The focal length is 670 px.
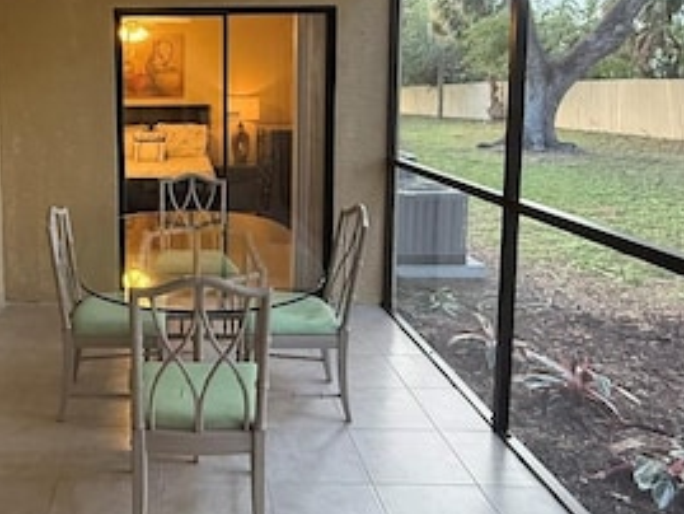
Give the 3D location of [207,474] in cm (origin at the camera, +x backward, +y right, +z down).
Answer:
(-257, -53, 80)

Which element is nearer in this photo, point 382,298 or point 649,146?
point 649,146

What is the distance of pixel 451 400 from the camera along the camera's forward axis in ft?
11.2

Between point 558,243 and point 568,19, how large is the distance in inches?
33.4

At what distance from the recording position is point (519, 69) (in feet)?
9.13

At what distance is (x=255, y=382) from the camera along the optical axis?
86.9 inches

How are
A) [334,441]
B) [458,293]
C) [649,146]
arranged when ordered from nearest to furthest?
[649,146] < [334,441] < [458,293]

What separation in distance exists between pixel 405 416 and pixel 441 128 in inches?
60.0

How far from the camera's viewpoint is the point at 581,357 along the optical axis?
10.3 feet

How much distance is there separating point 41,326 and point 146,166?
125 centimetres

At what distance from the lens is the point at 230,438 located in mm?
2163

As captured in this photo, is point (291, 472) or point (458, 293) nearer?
point (291, 472)

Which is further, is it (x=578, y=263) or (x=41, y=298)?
(x=41, y=298)

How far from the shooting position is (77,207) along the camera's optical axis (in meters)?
4.12

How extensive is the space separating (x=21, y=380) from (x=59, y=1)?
90.9 inches

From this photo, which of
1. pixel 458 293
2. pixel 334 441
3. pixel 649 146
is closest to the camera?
pixel 649 146

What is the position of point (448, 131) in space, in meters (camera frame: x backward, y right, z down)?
(-3.70, 0.51, -0.68)

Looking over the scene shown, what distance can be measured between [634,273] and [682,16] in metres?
0.86

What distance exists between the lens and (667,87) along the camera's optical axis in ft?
7.64

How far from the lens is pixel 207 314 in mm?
2390

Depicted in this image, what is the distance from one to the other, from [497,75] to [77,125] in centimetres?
249

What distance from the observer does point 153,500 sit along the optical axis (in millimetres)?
2387

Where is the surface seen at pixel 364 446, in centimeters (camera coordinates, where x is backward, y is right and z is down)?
(-290, 4, 73)
